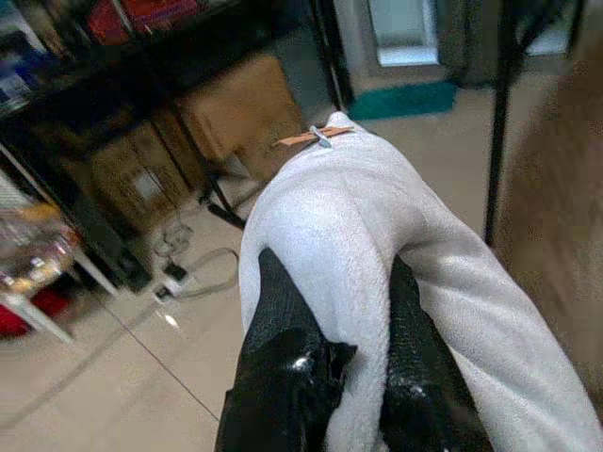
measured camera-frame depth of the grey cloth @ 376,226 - 74 mm
